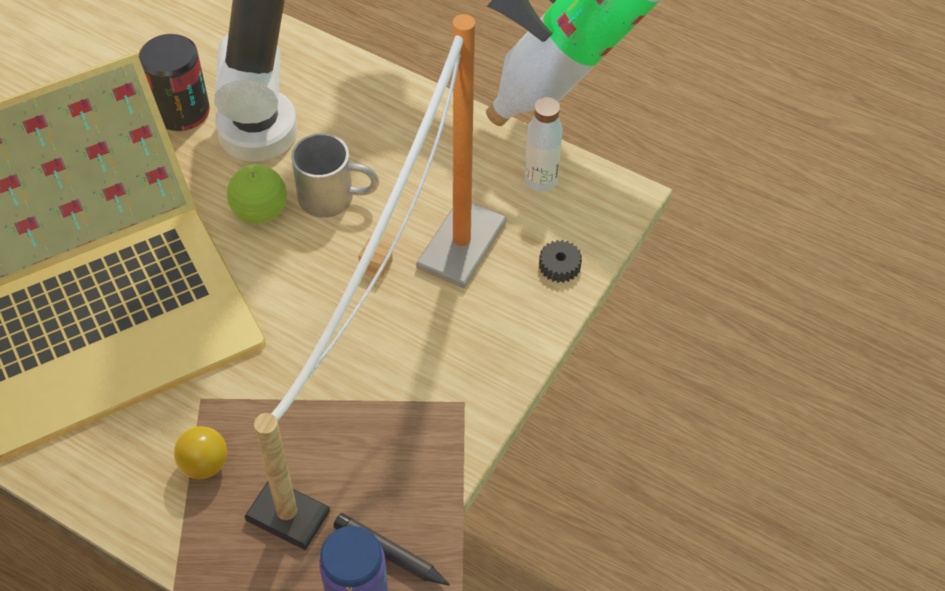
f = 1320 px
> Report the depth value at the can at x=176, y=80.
1.64 metres
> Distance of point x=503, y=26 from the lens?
2.70 metres
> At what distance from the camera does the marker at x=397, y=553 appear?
1.38 metres
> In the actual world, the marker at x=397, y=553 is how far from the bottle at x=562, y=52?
0.62 metres
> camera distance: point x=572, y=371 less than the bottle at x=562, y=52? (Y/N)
N
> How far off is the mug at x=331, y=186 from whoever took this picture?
1.60 metres
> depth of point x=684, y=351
2.26 metres
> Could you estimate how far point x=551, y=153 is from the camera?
1.62 metres
